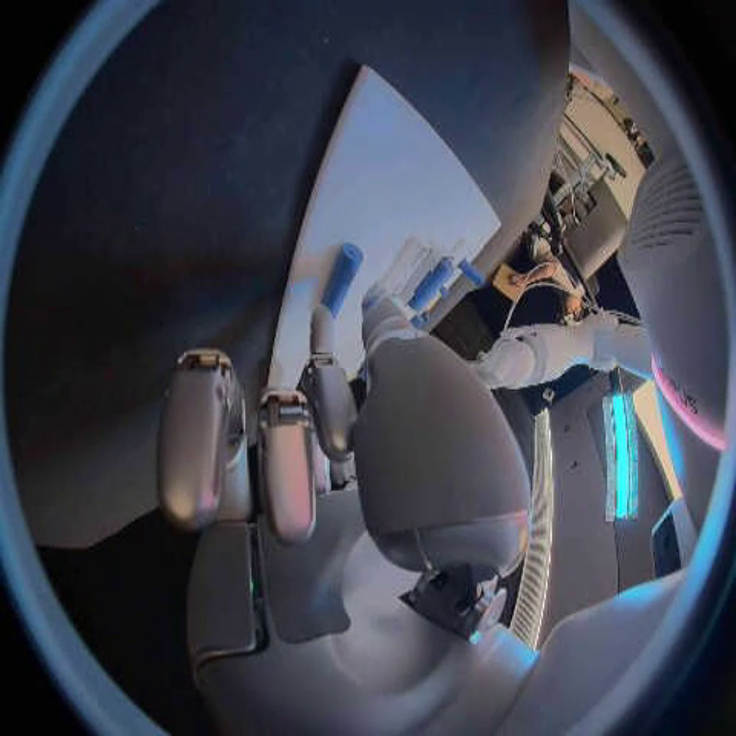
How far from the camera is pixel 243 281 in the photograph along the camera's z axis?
97 millimetres

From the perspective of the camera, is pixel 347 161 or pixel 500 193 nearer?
pixel 347 161

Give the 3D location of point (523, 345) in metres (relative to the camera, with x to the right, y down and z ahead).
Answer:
(0.336, -0.037, 0.352)

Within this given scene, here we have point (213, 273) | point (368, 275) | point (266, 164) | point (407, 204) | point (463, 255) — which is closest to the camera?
point (266, 164)

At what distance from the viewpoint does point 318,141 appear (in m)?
0.066

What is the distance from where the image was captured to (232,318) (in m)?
0.110

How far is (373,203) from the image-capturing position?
0.110 metres

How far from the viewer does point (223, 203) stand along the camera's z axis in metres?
0.061

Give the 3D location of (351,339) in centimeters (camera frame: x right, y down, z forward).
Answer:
(-1.4, -2.9, 26.5)

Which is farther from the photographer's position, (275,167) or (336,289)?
(336,289)

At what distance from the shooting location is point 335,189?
88 mm

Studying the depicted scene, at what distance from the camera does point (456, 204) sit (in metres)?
0.163

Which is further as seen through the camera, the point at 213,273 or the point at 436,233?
the point at 436,233

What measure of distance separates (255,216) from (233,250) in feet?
0.055

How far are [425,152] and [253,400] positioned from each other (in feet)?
0.785

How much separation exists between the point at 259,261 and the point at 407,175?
97 mm

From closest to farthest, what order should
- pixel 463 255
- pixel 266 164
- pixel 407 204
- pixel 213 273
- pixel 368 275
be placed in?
pixel 266 164, pixel 213 273, pixel 407 204, pixel 368 275, pixel 463 255

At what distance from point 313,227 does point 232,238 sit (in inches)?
1.67

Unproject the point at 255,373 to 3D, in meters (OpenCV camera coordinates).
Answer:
(-0.098, 0.004, 0.174)

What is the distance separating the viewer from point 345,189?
3.59 inches

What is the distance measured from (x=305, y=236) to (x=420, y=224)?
0.108 m

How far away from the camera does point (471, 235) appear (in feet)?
0.816
